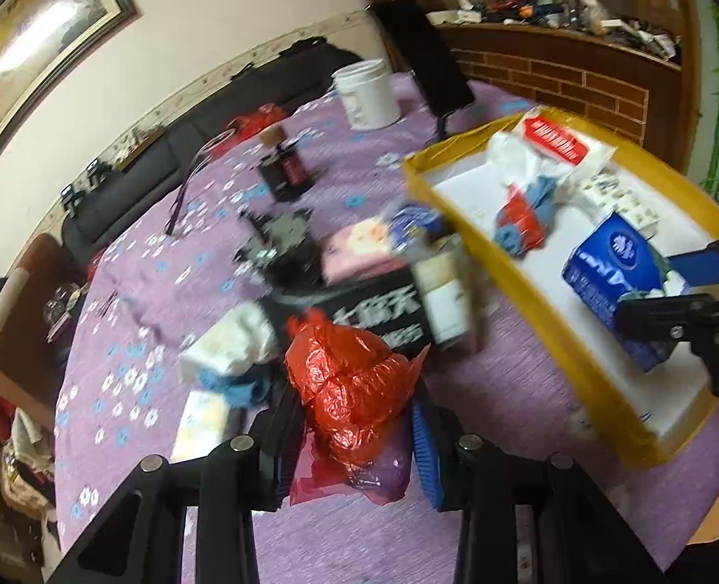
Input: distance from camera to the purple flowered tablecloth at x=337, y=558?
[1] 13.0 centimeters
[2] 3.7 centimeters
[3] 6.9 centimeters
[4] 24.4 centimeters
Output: 1
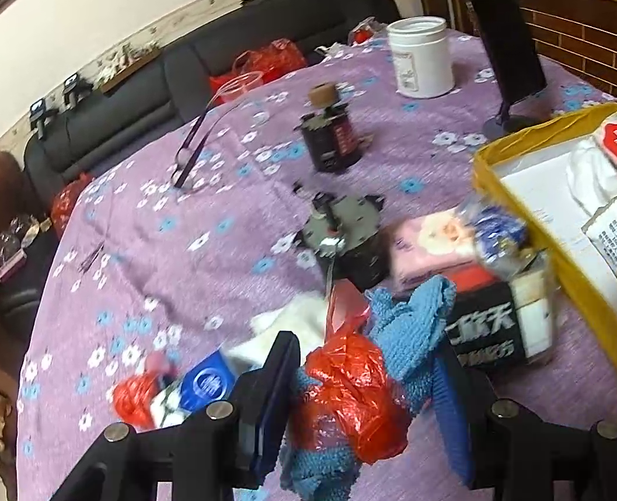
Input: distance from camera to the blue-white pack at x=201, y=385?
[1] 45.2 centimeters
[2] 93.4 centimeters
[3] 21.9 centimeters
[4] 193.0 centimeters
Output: 3
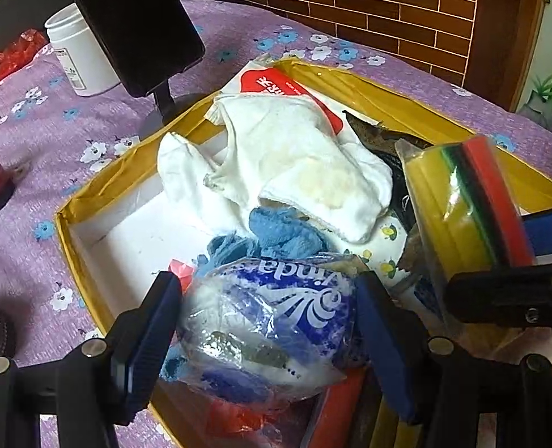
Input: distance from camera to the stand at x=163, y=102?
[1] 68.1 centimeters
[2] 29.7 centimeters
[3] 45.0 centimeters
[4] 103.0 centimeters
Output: 2
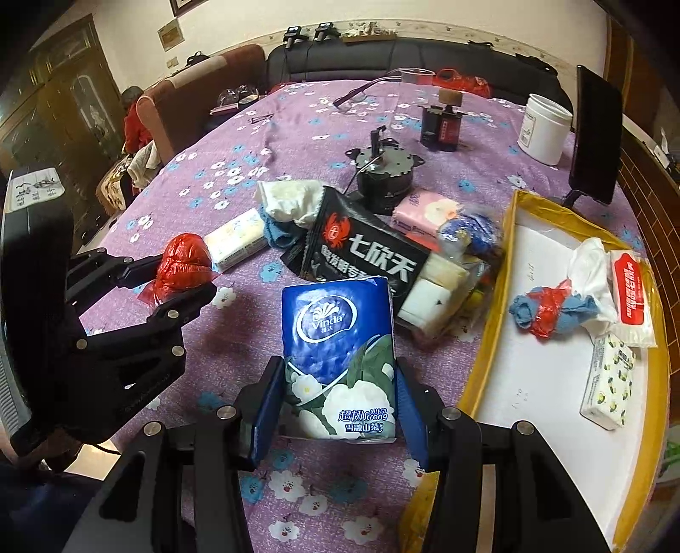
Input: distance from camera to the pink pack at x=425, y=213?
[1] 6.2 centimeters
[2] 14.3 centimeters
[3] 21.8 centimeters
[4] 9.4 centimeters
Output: 3
